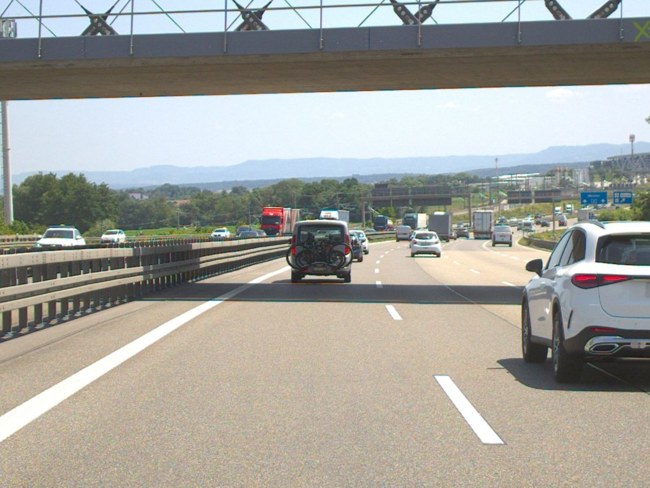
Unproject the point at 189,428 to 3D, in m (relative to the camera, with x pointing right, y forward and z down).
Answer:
(-1.03, 13.81, 1.39)

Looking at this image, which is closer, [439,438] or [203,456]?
[203,456]

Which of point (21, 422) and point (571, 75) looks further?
point (571, 75)

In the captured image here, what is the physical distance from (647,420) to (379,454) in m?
3.42

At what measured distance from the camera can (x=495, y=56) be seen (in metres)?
41.5

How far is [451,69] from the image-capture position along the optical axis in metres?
45.9

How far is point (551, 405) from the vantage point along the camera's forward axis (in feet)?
52.4

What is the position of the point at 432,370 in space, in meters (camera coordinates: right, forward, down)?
(1.15, 19.52, 1.35)

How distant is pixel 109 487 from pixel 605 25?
102 ft

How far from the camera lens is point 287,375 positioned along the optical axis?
61.1 feet

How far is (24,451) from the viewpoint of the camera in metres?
12.3

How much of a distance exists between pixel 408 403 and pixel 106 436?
11.4ft

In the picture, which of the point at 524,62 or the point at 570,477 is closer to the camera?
the point at 570,477

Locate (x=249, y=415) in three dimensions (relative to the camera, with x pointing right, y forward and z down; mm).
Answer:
(-614, 14728, 1380)

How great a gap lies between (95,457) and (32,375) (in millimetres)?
6379

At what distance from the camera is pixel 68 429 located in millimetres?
13644

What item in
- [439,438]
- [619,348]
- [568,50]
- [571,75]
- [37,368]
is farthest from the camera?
[571,75]

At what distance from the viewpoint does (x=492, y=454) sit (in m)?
12.3

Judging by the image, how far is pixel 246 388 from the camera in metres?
17.2

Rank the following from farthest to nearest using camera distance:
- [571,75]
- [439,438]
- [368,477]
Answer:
[571,75], [439,438], [368,477]

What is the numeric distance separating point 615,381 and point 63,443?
585 cm

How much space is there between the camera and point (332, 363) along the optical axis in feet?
67.0

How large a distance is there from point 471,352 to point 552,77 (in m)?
27.7
